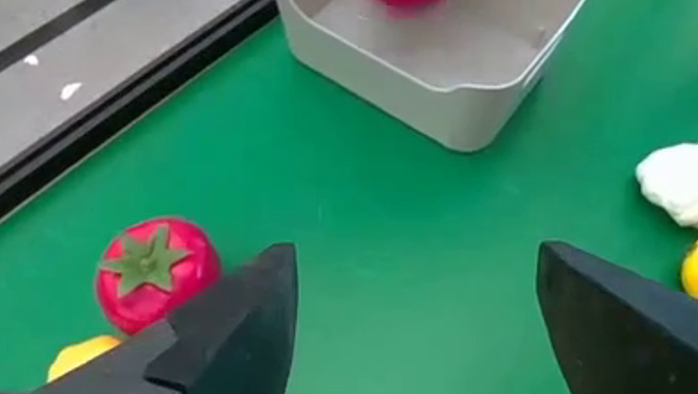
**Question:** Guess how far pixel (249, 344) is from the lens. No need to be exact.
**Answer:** 8 cm, roughly.

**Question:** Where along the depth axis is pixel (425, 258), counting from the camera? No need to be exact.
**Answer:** Looks like 37 cm.

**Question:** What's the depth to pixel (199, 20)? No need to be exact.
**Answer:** Depth: 167 cm.

